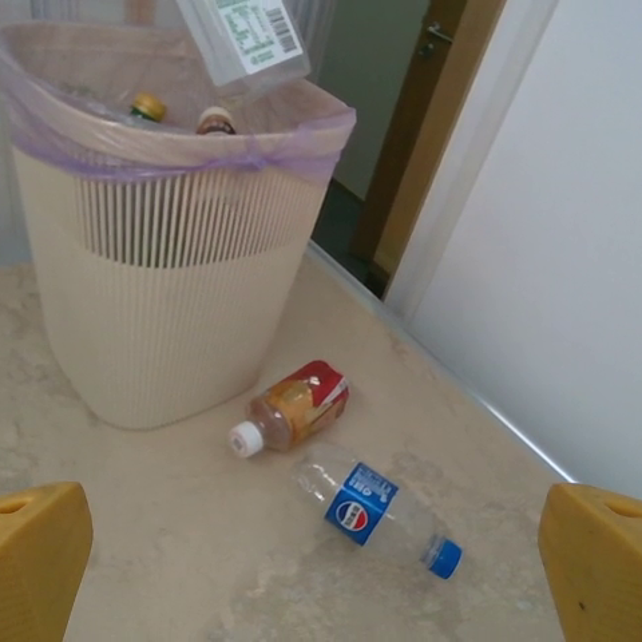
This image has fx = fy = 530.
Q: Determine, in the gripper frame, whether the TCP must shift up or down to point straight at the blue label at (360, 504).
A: down
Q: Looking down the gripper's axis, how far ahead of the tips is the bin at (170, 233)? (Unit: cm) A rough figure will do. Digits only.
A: 27
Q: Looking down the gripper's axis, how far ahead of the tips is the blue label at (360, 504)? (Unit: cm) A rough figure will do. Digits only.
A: 25
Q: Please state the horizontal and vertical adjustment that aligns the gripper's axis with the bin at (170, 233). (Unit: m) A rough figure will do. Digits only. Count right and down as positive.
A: [-0.10, 0.04]
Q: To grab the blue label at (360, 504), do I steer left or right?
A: right
